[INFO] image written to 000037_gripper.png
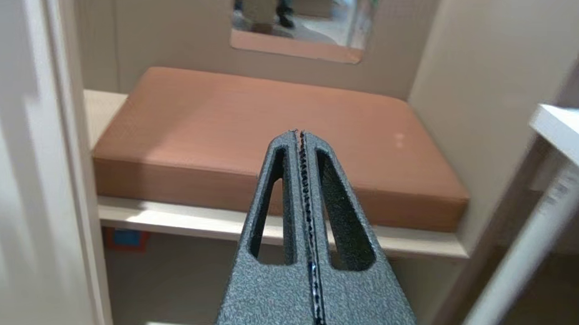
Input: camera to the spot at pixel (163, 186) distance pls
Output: Approximately 670 millimetres.
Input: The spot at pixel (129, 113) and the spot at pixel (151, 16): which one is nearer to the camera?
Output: The spot at pixel (129, 113).
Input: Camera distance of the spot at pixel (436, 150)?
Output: Approximately 838 millimetres.
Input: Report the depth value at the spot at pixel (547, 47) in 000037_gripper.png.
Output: Approximately 582 millimetres.
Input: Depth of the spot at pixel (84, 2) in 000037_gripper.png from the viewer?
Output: Approximately 898 millimetres.
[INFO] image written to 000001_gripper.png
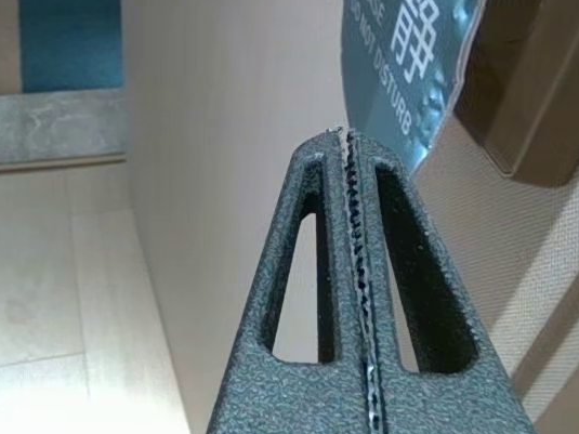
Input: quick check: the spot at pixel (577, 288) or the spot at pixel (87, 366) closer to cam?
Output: The spot at pixel (577, 288).
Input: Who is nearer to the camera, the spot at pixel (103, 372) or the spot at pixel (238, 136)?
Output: The spot at pixel (238, 136).
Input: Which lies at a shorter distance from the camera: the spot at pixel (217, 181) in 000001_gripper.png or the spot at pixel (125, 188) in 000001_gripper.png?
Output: The spot at pixel (217, 181) in 000001_gripper.png.
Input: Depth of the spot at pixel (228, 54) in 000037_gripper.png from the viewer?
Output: Approximately 985 millimetres.
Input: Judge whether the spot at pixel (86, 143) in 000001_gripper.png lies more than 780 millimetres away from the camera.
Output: Yes.
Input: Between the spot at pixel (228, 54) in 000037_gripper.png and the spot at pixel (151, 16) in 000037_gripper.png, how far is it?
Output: Approximately 202 millimetres.
